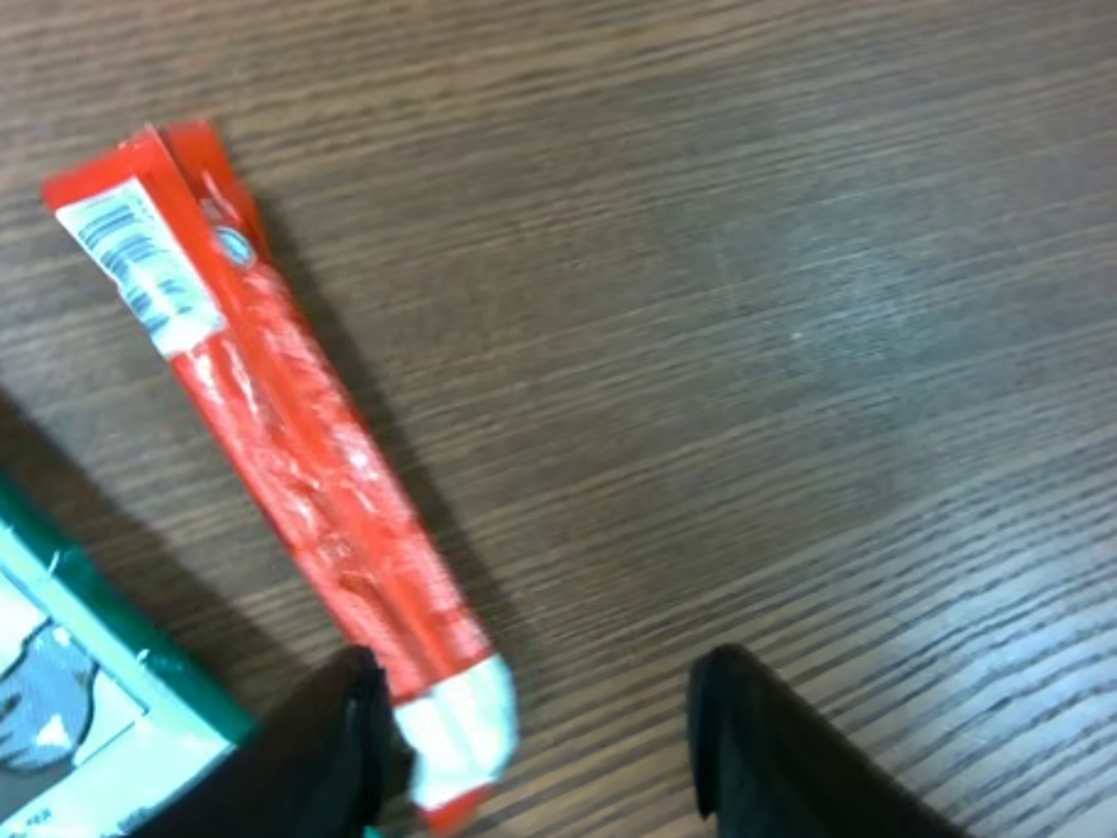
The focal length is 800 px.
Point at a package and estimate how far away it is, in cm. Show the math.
Pixel: (157, 209)
Edges: (119, 148), (500, 771)
Span in the image = sqrt((500 - 119)^2 + (771 - 148)^2) = 730 px
Actual span: about 14.2 cm
Depth = focal length * actual span / span in the image = 800 * 14.2 / 730 = 15.6 cm
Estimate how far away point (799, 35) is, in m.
0.188
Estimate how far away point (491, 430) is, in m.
0.174
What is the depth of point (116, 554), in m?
0.157
